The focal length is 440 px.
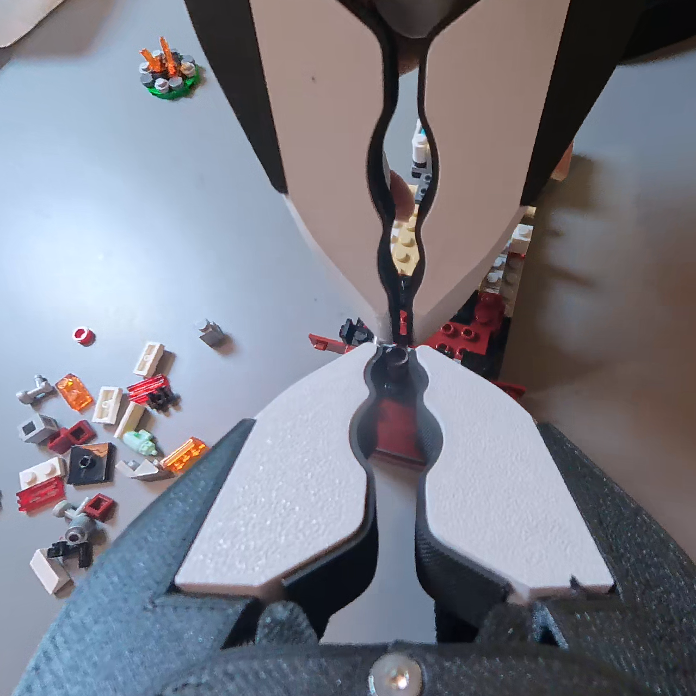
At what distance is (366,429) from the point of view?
0.10 metres

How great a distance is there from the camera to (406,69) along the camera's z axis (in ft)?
0.43

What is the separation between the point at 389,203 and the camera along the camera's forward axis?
12.2 centimetres

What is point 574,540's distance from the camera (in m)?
0.06

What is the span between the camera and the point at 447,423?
0.303 ft

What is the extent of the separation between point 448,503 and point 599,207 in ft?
0.65

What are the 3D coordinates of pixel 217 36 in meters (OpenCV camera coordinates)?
(-0.026, -0.065, 0.102)

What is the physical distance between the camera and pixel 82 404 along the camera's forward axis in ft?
0.69

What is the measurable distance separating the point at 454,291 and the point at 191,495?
0.08m

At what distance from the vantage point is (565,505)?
0.07 m

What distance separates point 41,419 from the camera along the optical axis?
201mm

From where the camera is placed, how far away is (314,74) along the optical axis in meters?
0.10

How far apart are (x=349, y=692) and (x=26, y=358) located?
234mm

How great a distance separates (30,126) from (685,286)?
36.4 centimetres

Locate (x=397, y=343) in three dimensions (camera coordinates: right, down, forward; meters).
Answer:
(0.018, -0.001, 0.142)

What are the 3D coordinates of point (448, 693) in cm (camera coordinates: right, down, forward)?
(1.1, 3.8, 4.5)
